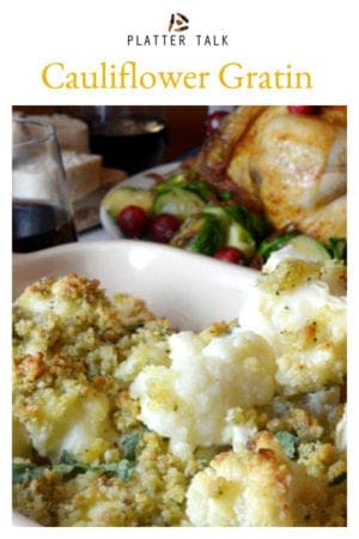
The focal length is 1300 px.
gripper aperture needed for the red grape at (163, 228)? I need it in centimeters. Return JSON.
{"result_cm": 2.2}
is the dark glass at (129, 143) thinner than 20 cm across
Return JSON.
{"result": true}
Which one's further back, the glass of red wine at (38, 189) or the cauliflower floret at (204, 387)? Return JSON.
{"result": "glass of red wine"}
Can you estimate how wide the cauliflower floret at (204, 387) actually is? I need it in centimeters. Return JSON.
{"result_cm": 5.5}
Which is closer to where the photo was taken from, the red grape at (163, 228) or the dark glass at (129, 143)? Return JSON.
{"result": "red grape"}
